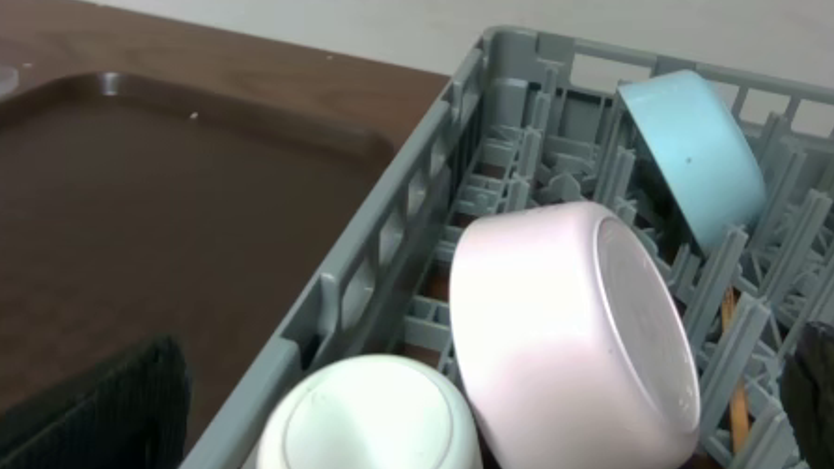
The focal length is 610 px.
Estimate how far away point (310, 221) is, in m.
0.391
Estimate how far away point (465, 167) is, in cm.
43.8
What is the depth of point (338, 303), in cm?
21.6
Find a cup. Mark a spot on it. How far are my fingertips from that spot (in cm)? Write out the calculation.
Where the fingertips would meet: at (476, 380), depth ~ 9.5 cm
Cup: at (374, 432), depth ~ 16.4 cm
Forward = object depth - fingertip depth = 16.4 - 9.5 = 6.9 cm
Right of the fingertips ~ -2.8 cm
Down from the fingertips ~ 4.0 cm
Total distance = sqrt(forward**2 + right**2 + down**2) = sqrt(6.9**2 + (-2.8)**2 + 4.0**2) = 8.5 cm
